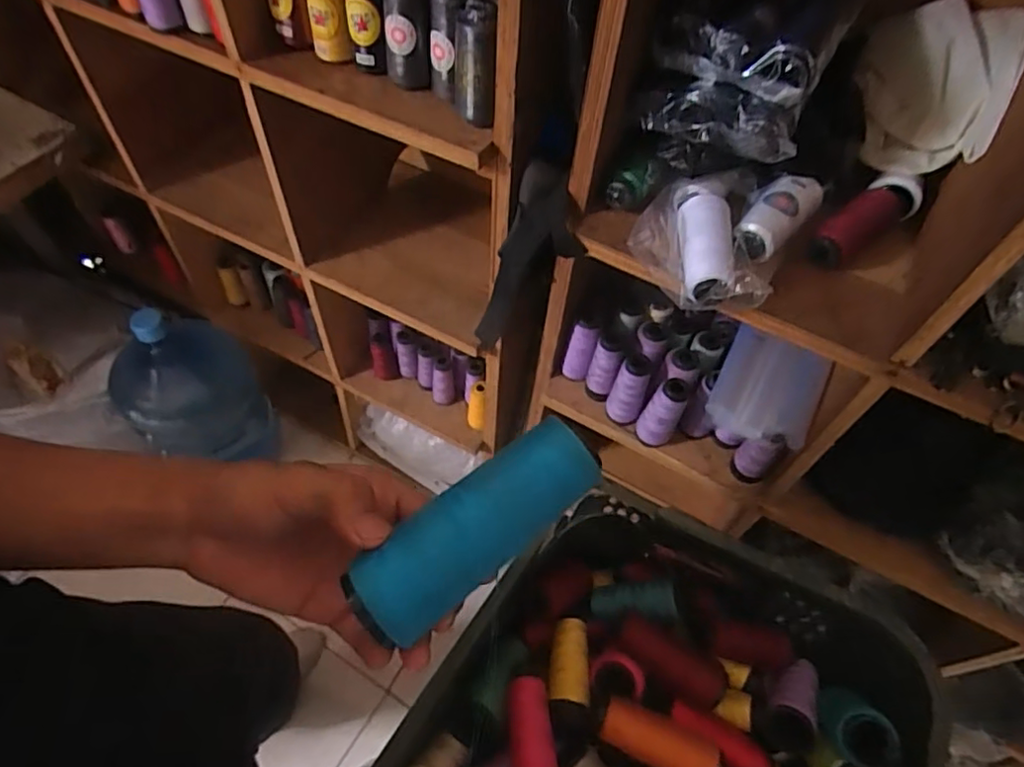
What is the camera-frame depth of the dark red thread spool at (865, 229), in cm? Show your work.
Edges: (812, 260), (903, 189)
Actual span across the view ≈ 11.7 cm
Apparent span = √((903 − 812)² + (260 − 189)²) = 115 px
Focal length ≈ 600 px
Distance from the camera = focal length × actual span / apparent span = 600 × 11.7 / 115 = 61.0 cm
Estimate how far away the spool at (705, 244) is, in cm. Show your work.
Edges: (695, 185), (707, 302)
Actual span across the view ≈ 11.3 cm
Apparent span = √((707 − 695)² + (302 − 185)²) = 118 px
Distance from the camera = focal length × actual span / apparent span = 600 × 11.3 / 118 = 57.5 cm
